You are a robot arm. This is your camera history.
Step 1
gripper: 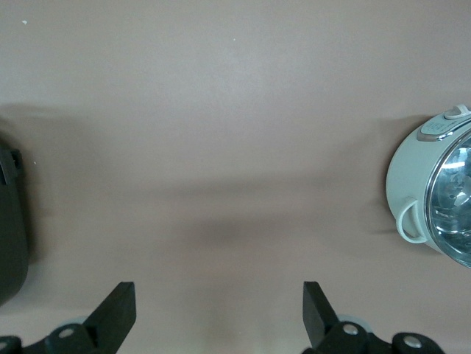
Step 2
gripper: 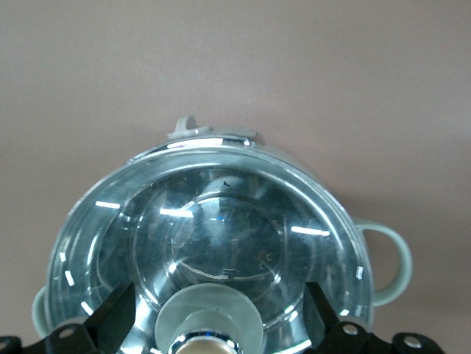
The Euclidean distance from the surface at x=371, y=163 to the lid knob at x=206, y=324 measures 25.0cm.
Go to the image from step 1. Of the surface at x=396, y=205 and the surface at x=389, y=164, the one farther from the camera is the surface at x=389, y=164.
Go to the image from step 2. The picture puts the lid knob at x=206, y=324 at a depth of 17.9cm.
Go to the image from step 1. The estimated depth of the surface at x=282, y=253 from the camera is 56.3cm.
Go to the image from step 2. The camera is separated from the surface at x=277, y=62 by 30.7cm.
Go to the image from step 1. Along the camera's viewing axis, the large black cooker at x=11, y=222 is 48.8cm out.
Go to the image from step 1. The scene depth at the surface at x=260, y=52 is 49.1cm.
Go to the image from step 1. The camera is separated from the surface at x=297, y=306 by 58.4cm.
